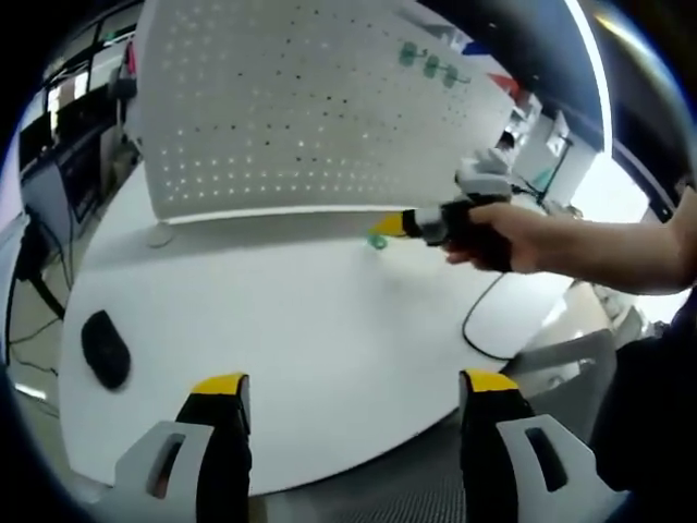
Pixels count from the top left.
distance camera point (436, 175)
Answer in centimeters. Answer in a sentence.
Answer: The depth is 46.6 cm.
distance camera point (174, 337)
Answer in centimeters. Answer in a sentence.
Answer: The depth is 19.1 cm.
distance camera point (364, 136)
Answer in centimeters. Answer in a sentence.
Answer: The depth is 33.4 cm.
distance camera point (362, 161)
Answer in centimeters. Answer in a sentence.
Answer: The depth is 37.0 cm.
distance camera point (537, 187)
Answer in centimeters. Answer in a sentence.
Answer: The depth is 155.0 cm.
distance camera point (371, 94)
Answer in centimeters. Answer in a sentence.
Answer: The depth is 27.7 cm.
